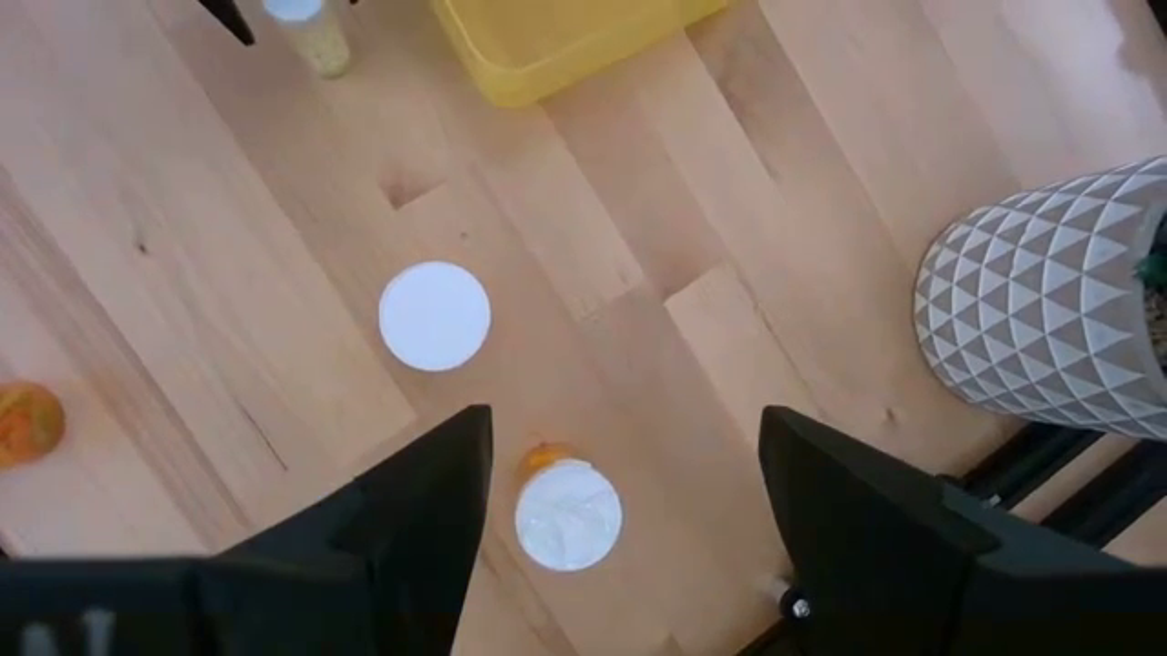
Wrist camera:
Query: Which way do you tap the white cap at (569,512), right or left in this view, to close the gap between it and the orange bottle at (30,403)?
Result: left
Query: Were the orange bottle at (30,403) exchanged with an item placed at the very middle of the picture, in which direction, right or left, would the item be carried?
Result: left
